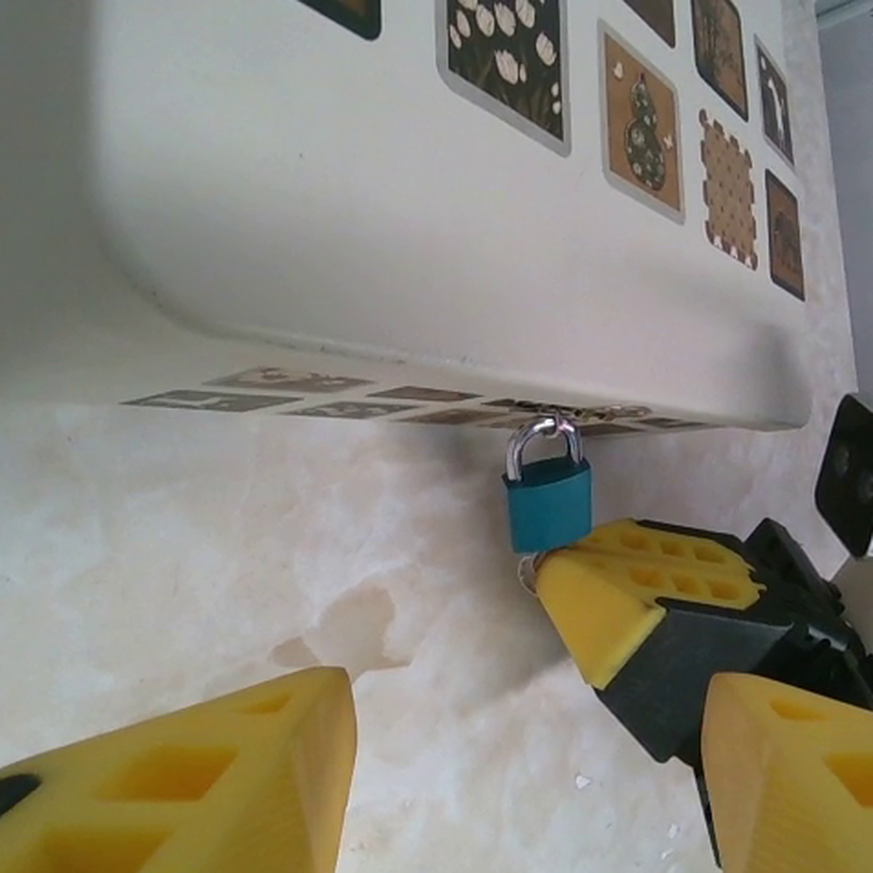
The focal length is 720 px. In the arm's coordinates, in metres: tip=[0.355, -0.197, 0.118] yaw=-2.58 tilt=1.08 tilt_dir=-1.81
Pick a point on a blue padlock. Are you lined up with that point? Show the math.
Blue padlock: at (549, 493)
Spot straight below the gripper: (147, 660)
Error right in the picture ≈ 0.080 m
Error up in the picture ≈ 0.042 m
Picture right, in the arm's axes = (cos(yaw), sin(yaw)) = (cos(-2.58), sin(-2.58)) = (-0.846, -0.533)
Picture up, in the arm's axes = (-sin(yaw), cos(yaw)) = (0.533, -0.846)
Move = error right * picture right + error up * picture up = 0.080 * (-0.846, -0.533) + 0.042 * (0.533, -0.846) = (-0.045, -0.078) m
Goal = tip + move = (0.355, -0.197) + (-0.045, -0.078) = (0.310, -0.275) m
Distance to move = sqrt((-0.045)^2 + (-0.078)^2) = 0.090 m
Lined up (within 0.02 m)? 0.090 >= 0.02, so no
